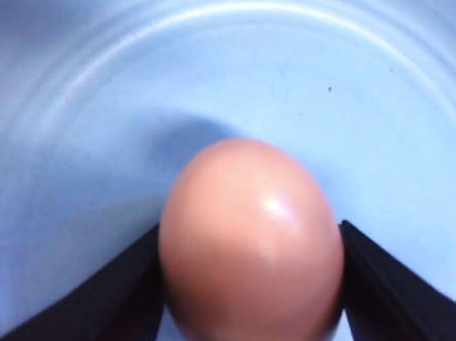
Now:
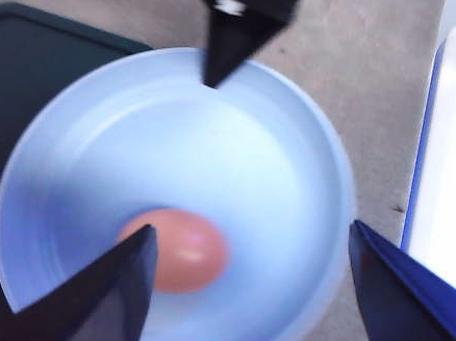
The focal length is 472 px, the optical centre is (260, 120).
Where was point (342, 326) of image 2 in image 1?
hidden
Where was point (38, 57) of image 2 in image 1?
out of view
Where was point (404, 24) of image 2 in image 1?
out of view
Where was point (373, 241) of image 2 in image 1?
on the gripper
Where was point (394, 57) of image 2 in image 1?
out of view
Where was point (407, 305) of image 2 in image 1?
on the gripper
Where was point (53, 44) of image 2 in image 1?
out of view
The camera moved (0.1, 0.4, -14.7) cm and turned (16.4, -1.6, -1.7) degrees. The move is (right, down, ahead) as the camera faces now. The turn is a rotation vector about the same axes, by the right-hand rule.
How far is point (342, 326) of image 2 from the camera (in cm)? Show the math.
Match in image 1: hidden, so can't triangulate
Estimated depth ≈ 32.3 cm
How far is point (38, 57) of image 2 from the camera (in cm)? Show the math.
Match in image 1: out of view, so can't triangulate
Estimated depth ≈ 39.6 cm
